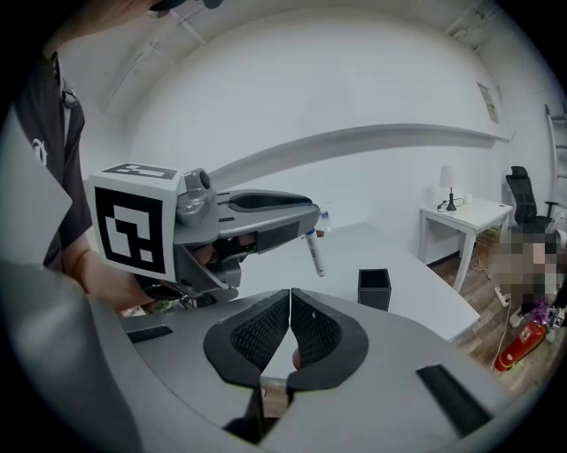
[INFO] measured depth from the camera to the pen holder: 27.7 cm
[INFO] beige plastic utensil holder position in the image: not in this picture
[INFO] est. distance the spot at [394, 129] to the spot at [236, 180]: 131.9 cm
